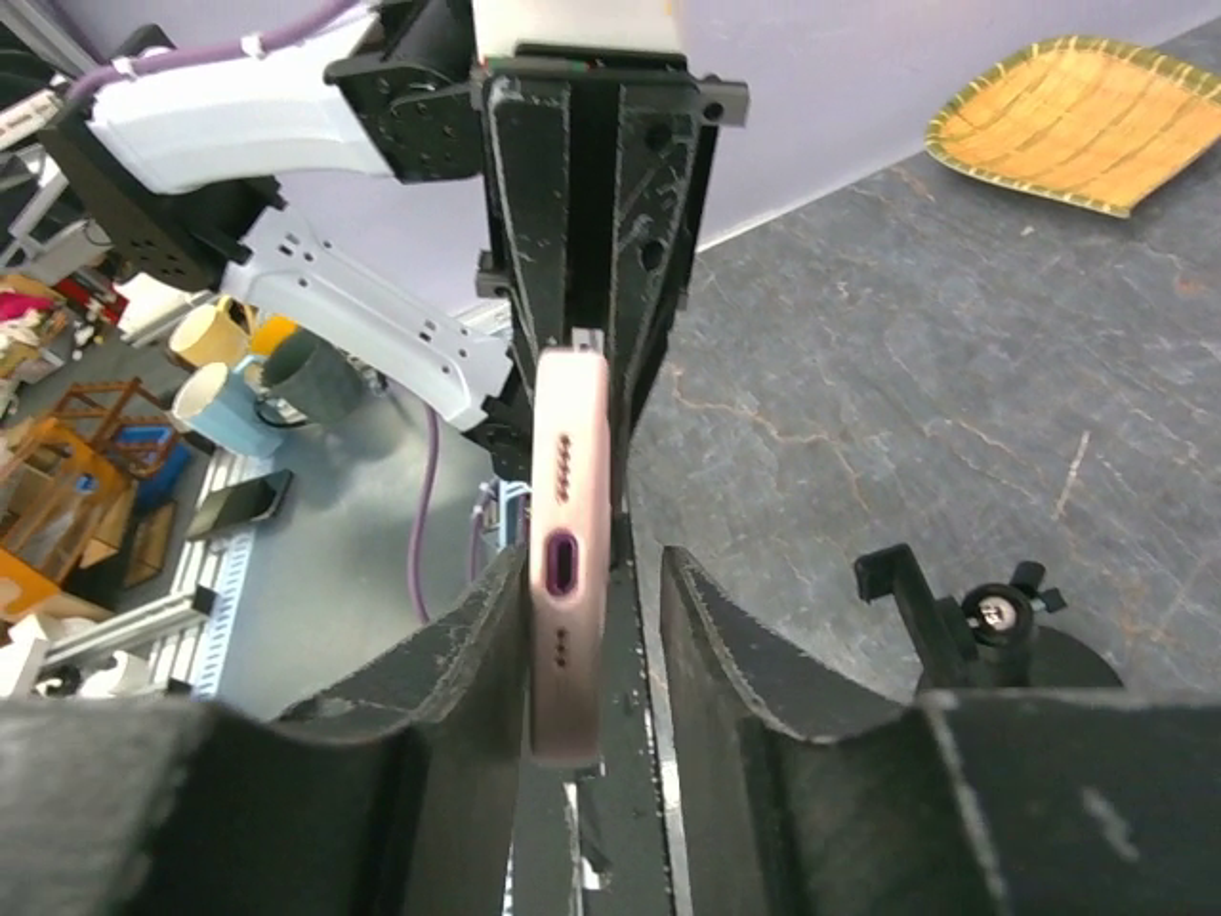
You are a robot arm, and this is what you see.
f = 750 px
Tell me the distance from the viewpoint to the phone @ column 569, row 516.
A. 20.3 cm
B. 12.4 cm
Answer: B
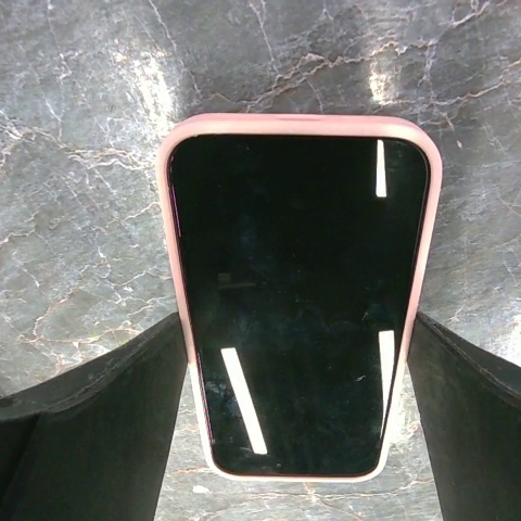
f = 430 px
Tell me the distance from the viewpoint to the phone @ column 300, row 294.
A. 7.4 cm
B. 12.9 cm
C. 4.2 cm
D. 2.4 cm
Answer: B
